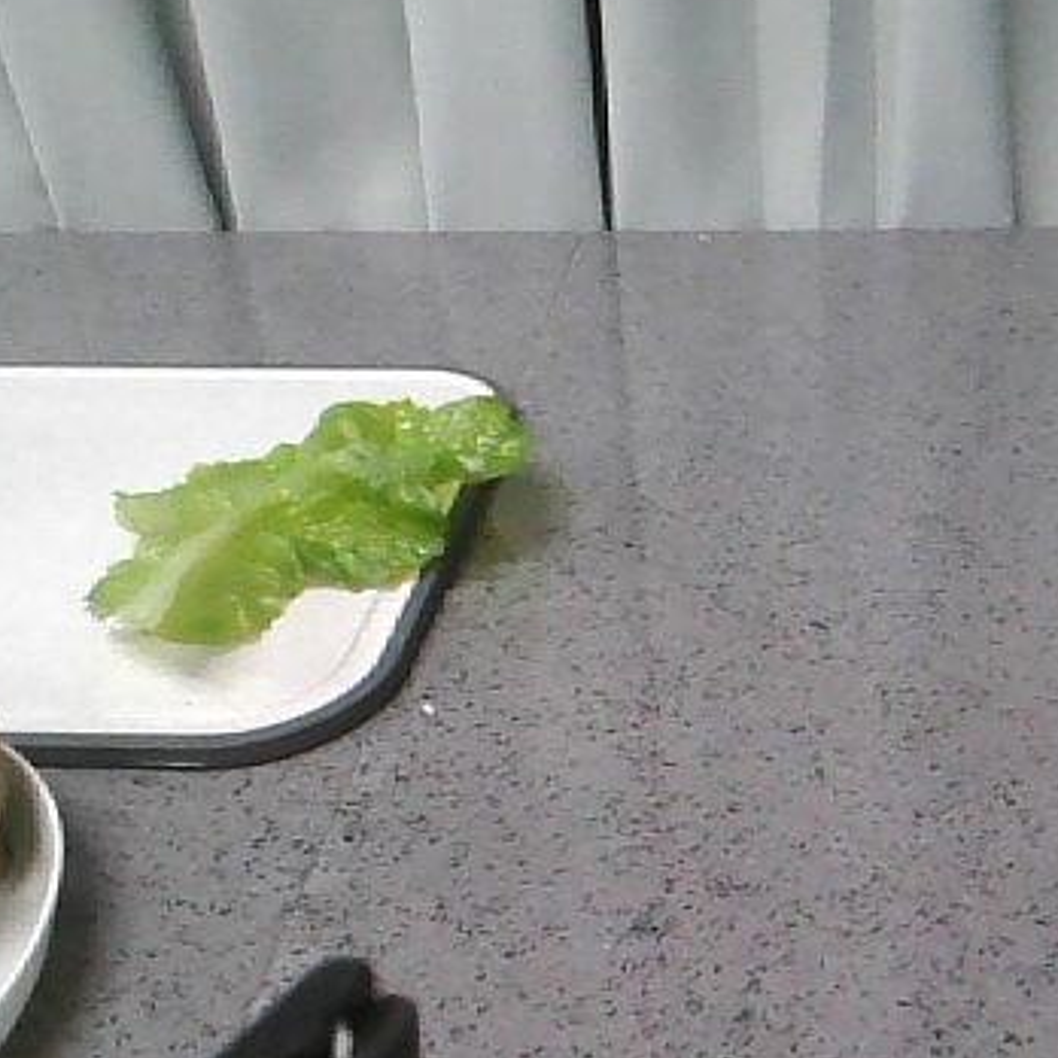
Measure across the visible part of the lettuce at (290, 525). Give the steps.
Physical size ≈ 14.5 cm
Edges: (91, 608), (524, 429)
Size in the image = √((524 − 91)² + (608 − 429)²) = 469 px
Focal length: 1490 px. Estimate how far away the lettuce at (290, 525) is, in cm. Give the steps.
Distance = focal length × physical size / size in the image = 1490 × 14.5 / 469 = 46.1 cm
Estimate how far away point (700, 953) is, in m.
0.341
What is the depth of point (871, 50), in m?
0.712
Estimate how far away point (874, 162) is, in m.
0.741
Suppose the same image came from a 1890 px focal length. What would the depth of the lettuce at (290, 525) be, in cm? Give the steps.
Distance = focal length × physical size / size in the image = 1890 × 14.5 / 469 = 58.4 cm
